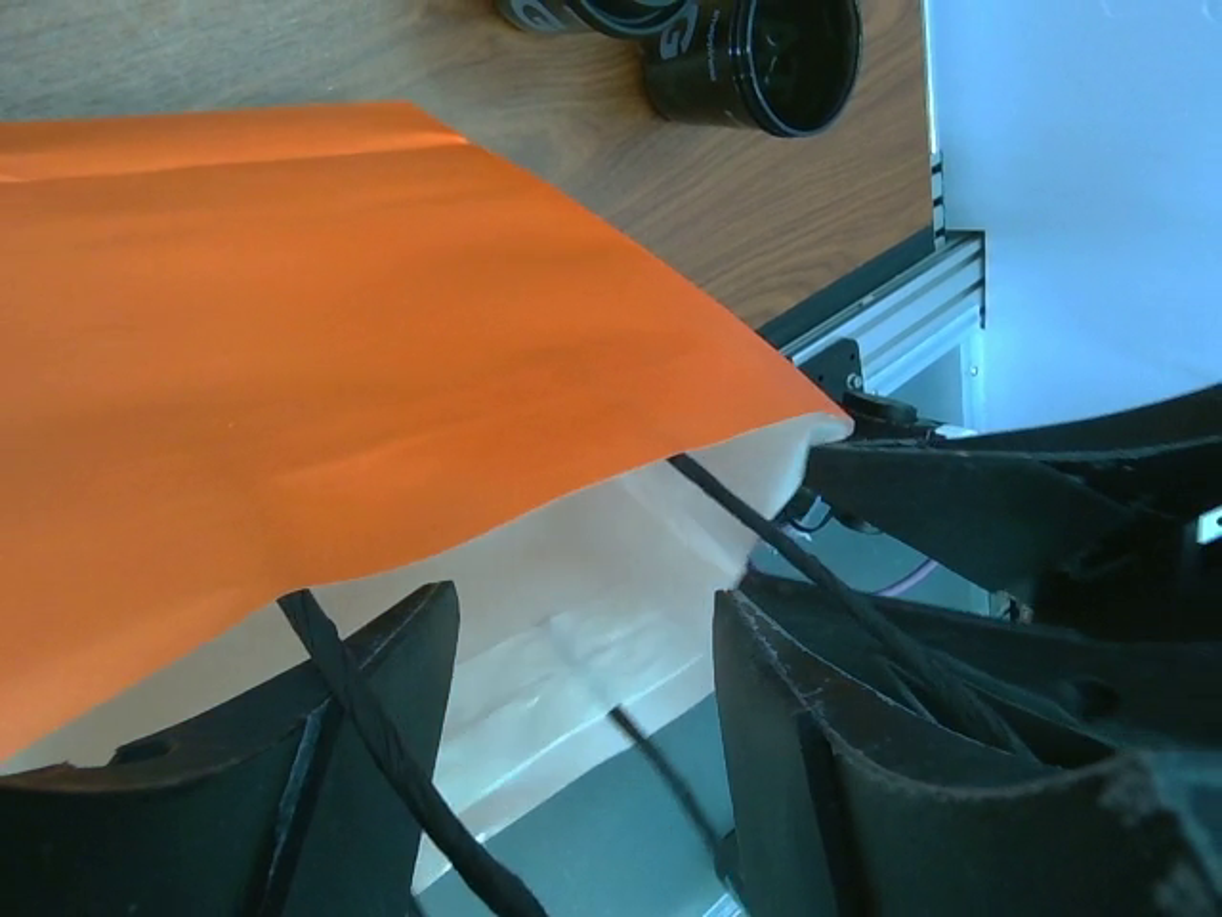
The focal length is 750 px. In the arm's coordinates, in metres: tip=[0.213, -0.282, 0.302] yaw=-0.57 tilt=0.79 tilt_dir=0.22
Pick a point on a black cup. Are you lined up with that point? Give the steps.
Black cup: at (715, 58)
Where the gripper would land if it went straight down: (264, 363)
Error right in the picture ≈ 0.221 m
Error up in the picture ≈ 0.151 m
Picture right, in the arm's axes = (cos(yaw), sin(yaw)) = (cos(-0.57), sin(-0.57)) = (0.842, -0.540)
Picture up, in the arm's axes = (-sin(yaw), cos(yaw)) = (0.540, 0.842)
Move = error right · picture right + error up · picture up = 0.221 · (0.842, -0.540) + 0.151 · (0.540, 0.842) = (0.268, 0.008) m
Goal = tip + move = (0.213, -0.282) + (0.268, 0.008) = (0.481, -0.274) m
Length of the move = √(0.268² + 0.008²) = 0.268 m
Lined up (within 0.02 m)? 0.268 ≥ 0.02, so no
